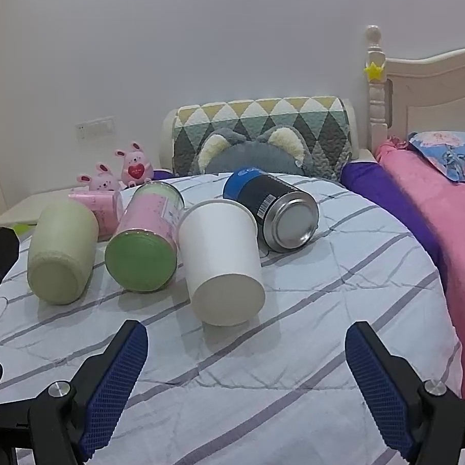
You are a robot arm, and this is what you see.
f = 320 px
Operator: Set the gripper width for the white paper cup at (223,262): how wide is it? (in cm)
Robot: 5.4 centimeters.
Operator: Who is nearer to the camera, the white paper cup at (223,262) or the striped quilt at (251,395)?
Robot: The striped quilt.
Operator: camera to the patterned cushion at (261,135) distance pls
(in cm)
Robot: 100.8 centimeters.
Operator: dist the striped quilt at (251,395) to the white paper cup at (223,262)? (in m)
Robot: 0.088 meters.
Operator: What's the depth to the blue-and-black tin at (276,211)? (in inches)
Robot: 11.3 inches.
